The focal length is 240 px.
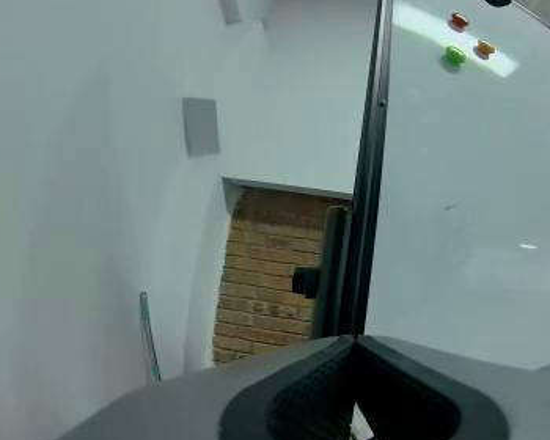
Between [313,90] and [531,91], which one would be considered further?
[313,90]

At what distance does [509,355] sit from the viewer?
12.9 centimetres

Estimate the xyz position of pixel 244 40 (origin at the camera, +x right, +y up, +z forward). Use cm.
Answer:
(-19.5, 84.7, 101.6)

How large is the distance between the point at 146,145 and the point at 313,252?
740 millimetres

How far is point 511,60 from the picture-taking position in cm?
18.9

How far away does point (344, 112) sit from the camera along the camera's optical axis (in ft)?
3.314

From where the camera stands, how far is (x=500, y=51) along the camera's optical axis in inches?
7.62

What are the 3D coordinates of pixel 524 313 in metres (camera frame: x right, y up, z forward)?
(0.227, -0.094, 0.134)

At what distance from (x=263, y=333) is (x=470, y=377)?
1.083 m

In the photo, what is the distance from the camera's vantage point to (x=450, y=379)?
0.048 m

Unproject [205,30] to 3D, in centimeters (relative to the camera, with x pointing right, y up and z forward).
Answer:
(-30.3, 68.8, 77.8)

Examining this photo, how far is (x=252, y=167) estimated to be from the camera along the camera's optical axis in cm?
102.5

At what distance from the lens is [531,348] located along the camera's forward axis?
0.409ft

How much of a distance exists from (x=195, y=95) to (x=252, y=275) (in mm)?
754

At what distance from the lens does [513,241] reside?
5.85 inches

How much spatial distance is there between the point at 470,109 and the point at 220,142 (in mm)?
975

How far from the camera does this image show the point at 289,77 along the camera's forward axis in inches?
42.74

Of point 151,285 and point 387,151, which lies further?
point 151,285

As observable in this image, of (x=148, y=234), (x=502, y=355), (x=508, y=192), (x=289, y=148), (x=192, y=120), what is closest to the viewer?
(x=502, y=355)

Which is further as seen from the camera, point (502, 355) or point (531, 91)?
point (531, 91)

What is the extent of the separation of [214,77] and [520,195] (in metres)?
1.056

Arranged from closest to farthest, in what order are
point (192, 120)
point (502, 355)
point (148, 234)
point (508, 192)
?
1. point (502, 355)
2. point (508, 192)
3. point (148, 234)
4. point (192, 120)

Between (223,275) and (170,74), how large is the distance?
31.59 inches
